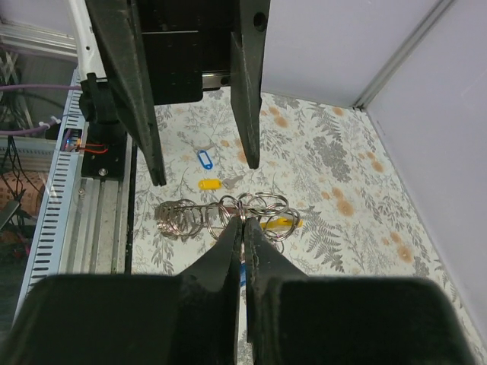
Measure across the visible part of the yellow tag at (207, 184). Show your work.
Actual size ≈ 4.6 cm
Edge pixels: (198, 184), (221, 184)
Size in pixels = 221 - 198 = 23 px
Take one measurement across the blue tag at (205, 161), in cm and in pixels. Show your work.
Actual size ≈ 4.7 cm
Edge pixels: (200, 150), (209, 169)
Size in pixels = sqrt((209 - 200)^2 + (169 - 150)^2) = 21 px
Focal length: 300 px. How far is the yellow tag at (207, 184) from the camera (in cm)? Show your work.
Depth = focal length * actual size / size in pixels = 300 * 4.6 / 23 = 60.0 cm
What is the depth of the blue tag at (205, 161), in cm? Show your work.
Depth = focal length * actual size / size in pixels = 300 * 4.7 / 21 = 67.1 cm
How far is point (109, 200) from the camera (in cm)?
51.2
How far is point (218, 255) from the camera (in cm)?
9.4
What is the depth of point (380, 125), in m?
0.951
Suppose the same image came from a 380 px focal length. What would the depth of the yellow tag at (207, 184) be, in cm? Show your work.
Depth = focal length * actual size / size in pixels = 380 * 4.6 / 23 = 76.0 cm
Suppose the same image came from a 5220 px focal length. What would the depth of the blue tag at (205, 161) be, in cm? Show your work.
Depth = focal length * actual size / size in pixels = 5220 * 4.7 / 21 = 1168.3 cm
